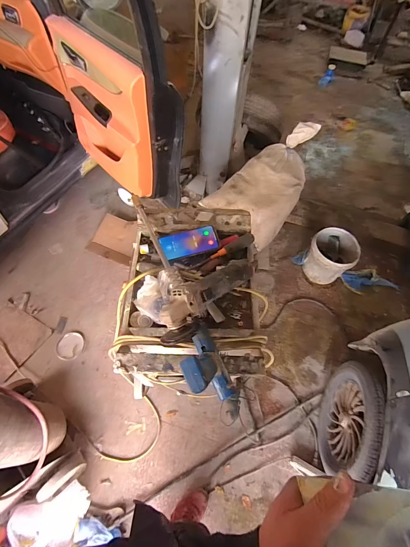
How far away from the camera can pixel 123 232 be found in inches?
72.78

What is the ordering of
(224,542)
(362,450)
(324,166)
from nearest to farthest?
(224,542) < (362,450) < (324,166)

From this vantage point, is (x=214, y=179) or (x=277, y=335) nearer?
(x=277, y=335)

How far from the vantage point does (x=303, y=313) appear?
5.531ft

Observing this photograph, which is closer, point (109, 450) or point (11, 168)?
point (109, 450)

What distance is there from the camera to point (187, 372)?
0.494 metres

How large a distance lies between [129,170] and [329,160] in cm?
182.8

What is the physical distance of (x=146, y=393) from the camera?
1.407 m

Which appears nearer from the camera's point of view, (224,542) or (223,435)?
(224,542)

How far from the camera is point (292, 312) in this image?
169.6 cm

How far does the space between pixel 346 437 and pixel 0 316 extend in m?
1.806

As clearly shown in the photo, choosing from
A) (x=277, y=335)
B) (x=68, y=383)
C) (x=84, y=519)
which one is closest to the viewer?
(x=84, y=519)

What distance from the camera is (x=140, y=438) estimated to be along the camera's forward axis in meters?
1.331

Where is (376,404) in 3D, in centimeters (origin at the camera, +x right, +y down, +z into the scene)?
(60.2, 45.8, 99.2)

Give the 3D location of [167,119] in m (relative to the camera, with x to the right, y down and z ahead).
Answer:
(-0.148, -0.607, 1.139)

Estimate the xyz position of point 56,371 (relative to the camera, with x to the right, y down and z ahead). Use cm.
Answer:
(-77.2, 51.3, 147.2)

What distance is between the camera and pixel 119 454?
1298 mm

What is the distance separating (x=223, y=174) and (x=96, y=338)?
4.068ft

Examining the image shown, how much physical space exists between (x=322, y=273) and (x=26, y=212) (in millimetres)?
1737

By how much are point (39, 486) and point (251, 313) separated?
45.65 inches

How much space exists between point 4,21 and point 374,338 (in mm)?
2136

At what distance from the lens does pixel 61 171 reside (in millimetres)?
1740

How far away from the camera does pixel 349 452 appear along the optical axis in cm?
108.9
